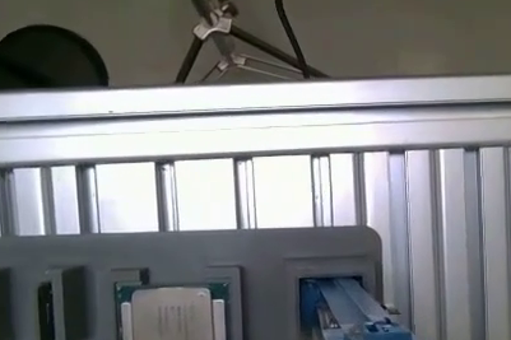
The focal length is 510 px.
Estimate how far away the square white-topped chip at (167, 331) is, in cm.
24.2
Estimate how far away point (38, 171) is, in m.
0.251
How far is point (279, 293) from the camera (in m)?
0.253
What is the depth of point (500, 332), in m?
0.268
